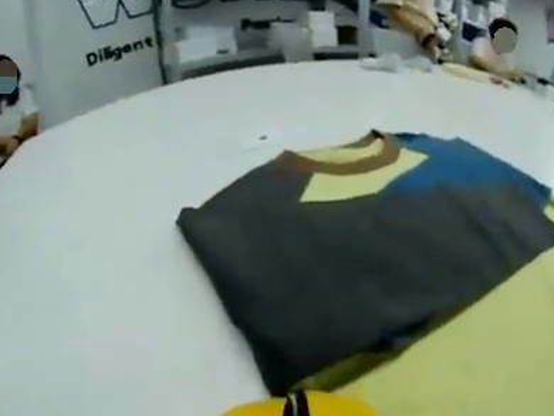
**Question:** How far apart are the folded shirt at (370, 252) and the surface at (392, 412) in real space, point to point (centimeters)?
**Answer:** 9.6 centimeters

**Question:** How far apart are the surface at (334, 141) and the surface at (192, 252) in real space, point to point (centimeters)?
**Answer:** 21.0 centimeters

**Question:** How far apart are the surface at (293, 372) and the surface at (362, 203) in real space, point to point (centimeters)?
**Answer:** 14.0 centimeters

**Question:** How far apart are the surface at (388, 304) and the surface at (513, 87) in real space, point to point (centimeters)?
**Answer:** 159.4 centimeters

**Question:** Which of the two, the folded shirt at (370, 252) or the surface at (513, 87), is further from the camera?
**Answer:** the surface at (513, 87)

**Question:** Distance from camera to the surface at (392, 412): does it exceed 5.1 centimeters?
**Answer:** yes

